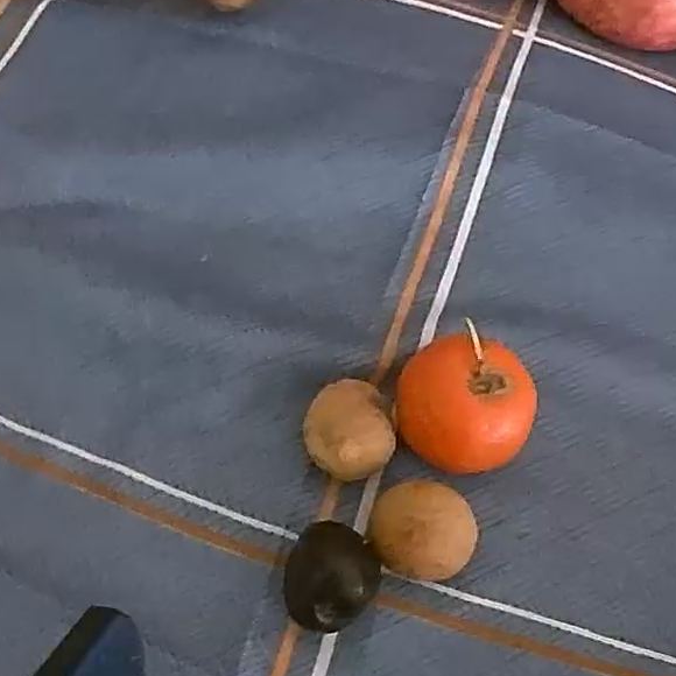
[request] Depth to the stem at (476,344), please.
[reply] Estimated at 17.8 cm.
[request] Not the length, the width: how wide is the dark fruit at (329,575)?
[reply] I'd say 2.3 cm.
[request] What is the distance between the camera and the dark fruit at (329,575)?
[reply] That's 16.2 cm.
